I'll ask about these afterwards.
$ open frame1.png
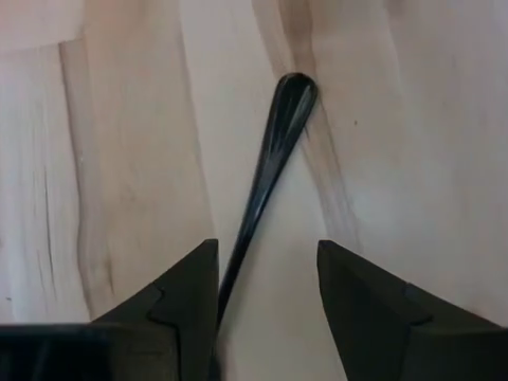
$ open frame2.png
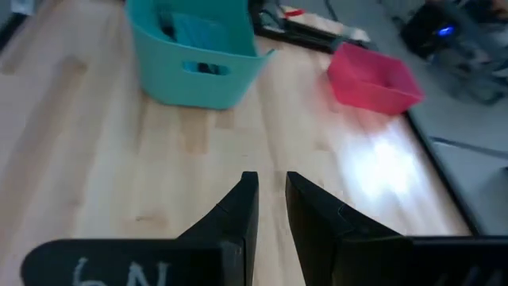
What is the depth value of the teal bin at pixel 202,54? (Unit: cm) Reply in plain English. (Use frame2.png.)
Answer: It's about 29.1 centimetres away.
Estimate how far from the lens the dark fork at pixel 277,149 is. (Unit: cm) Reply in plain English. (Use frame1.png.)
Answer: It's roughly 13.7 centimetres from the lens.
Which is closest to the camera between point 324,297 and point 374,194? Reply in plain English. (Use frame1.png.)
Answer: Should be point 324,297.
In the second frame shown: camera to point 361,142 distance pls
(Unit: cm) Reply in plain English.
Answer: 48.1 centimetres.
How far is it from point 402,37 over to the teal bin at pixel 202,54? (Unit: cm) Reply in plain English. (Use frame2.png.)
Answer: About 375.5 centimetres, straight-line.
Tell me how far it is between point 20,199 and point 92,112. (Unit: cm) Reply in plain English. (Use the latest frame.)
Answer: Estimated: 12.4 centimetres.
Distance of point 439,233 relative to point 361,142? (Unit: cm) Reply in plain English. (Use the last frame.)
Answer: roughly 19.0 centimetres
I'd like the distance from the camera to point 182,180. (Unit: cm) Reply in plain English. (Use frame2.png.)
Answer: It's roughly 31.9 centimetres from the lens.
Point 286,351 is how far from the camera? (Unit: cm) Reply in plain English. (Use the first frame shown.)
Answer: Roughly 12.7 centimetres from the viewpoint.
